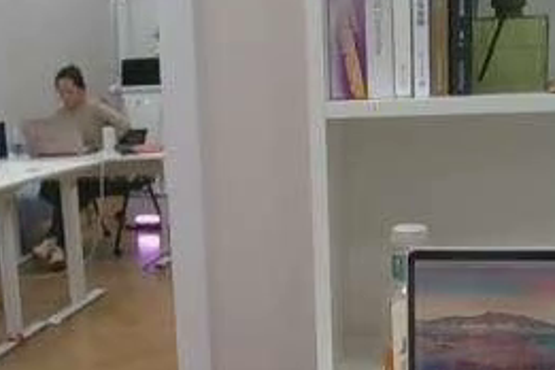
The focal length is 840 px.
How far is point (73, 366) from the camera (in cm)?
330.9
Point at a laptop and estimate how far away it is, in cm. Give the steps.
Position in the image: (47, 137)
Edge pixels: (24, 137), (81, 137)
Size in pixels = 81 - 24 = 57 px
Real size ≈ 34.4 cm
Depth = focal length · real size / size in pixels = 840 · 34.4 / 57 = 506.9 cm
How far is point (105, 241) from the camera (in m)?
5.551
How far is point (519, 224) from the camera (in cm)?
114.6
